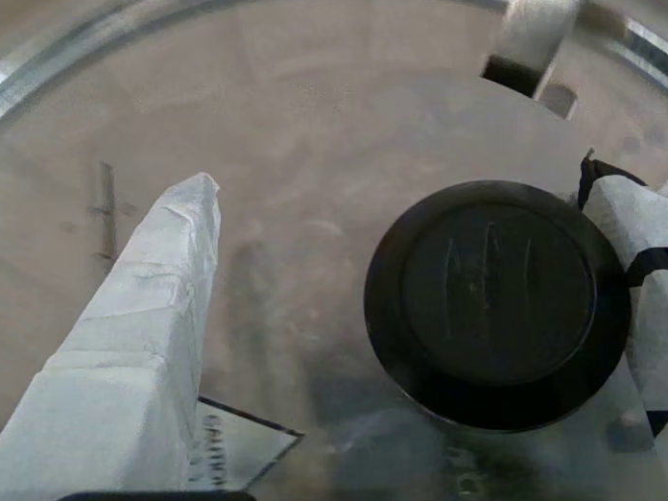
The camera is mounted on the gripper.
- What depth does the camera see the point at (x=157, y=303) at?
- ~8.8 centimeters
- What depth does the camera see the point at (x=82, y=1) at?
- ~16.6 centimeters
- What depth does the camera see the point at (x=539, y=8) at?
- ~14.2 centimeters
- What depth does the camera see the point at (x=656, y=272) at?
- ~9.1 centimeters
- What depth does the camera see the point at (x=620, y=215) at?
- ~10.3 centimeters
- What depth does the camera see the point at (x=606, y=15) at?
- ~16.1 centimeters
